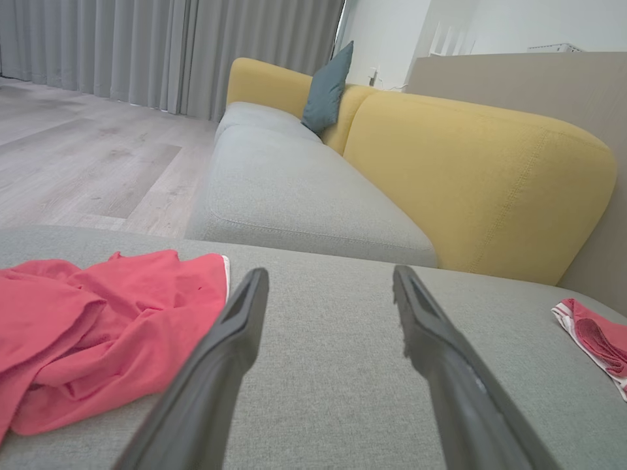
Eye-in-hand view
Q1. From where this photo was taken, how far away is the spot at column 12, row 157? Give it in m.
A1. 1.424 m

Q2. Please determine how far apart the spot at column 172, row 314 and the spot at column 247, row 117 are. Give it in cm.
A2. 170.5 cm

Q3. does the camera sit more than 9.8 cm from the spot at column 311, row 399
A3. Yes

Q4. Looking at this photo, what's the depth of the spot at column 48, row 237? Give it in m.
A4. 0.380 m

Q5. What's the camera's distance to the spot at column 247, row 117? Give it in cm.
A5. 178.4 cm

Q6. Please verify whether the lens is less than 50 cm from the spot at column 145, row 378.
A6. Yes

